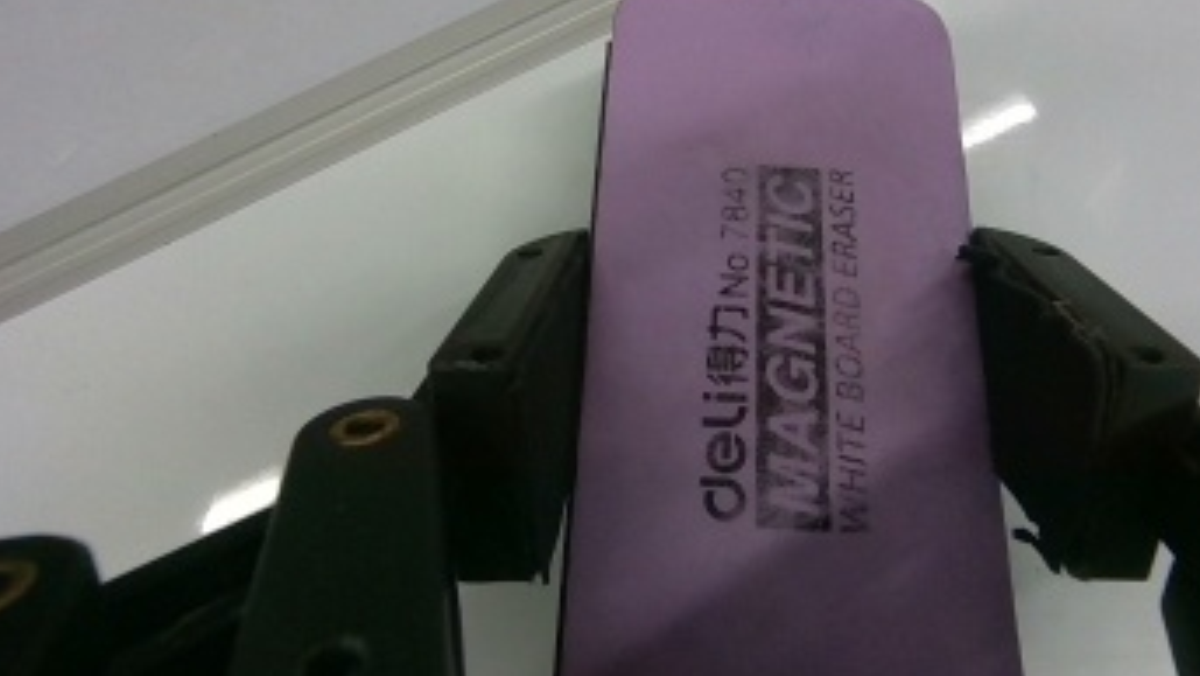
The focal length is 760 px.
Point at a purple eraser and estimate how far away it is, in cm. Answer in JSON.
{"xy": [785, 544], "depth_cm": 7.6}
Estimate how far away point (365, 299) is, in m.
0.132
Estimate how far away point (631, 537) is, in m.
0.076
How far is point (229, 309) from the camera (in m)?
0.133
